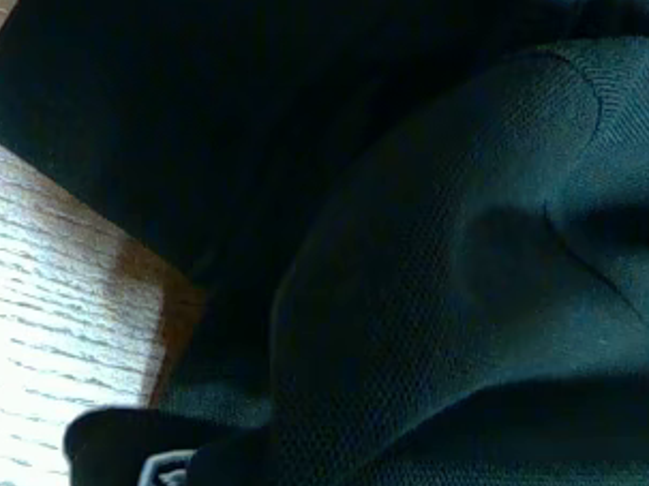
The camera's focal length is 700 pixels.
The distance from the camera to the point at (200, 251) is 17.6 cm.
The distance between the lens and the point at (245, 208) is 17.6 cm.
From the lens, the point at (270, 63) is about 17.2 cm away.
